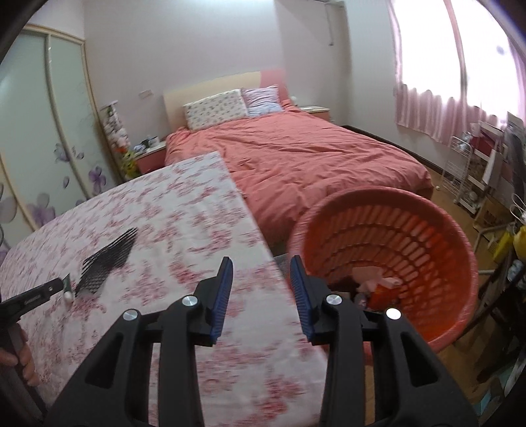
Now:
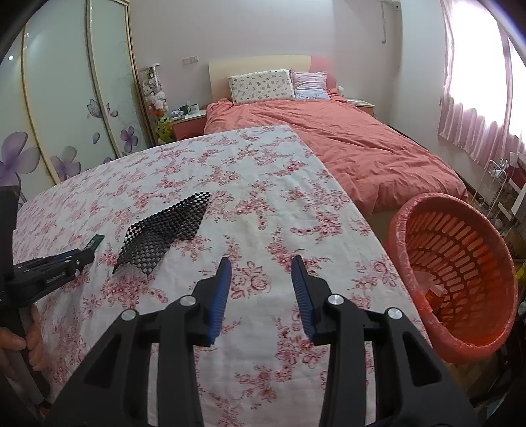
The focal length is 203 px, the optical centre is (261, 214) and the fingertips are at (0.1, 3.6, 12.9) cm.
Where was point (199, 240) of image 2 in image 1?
[127, 266]
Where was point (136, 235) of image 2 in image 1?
[89, 267]
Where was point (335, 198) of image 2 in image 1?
[234, 216]
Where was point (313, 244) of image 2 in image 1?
[203, 260]
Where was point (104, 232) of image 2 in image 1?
[70, 267]
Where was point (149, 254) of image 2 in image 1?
[97, 279]
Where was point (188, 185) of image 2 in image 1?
[126, 223]
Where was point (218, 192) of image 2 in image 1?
[145, 226]
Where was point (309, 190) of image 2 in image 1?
[212, 213]
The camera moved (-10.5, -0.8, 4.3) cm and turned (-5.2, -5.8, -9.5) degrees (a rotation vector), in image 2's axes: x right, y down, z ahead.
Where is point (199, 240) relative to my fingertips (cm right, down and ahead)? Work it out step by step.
Match in image 1: (127, 266)
Lens distortion: too large to triangulate
Depth ≈ 21.5 cm
Right of the camera ≈ -6.9 cm
Down from the camera ≈ 2.8 cm
Offset = (right, down, depth) - fingertips = (-6.9, 2.8, 21.5) - (0.1, 3.6, 12.9) = (-7.0, -0.8, 8.6) cm
Between the fingers? no
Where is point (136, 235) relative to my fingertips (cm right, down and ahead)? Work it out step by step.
Match in image 1: (89, 267)
Lens distortion: too large to triangulate
Depth ≈ 20.9 cm
Right of the camera ≈ -15.0 cm
Down from the camera ≈ 2.6 cm
Offset = (right, down, depth) - fingertips = (-15.0, 2.6, 20.9) - (0.1, 3.6, 12.9) = (-15.1, -1.0, 8.0) cm
Between the fingers? no
